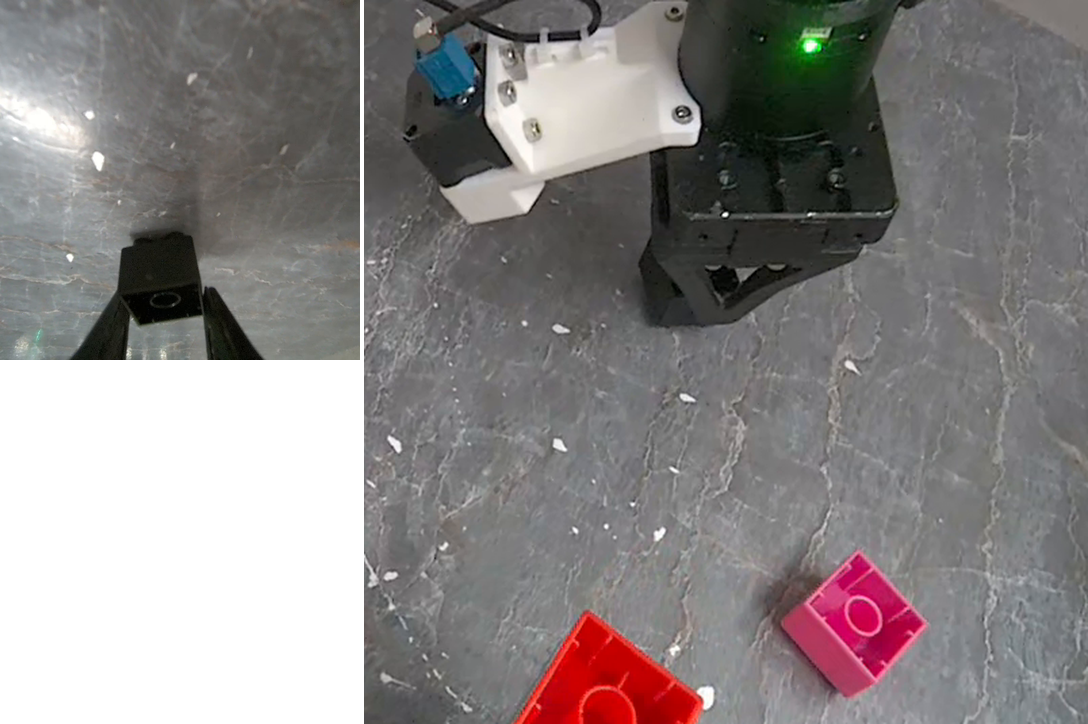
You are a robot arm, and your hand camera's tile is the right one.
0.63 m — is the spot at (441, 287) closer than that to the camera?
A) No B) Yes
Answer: B
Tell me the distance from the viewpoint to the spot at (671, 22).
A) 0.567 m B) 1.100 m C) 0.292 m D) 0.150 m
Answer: C
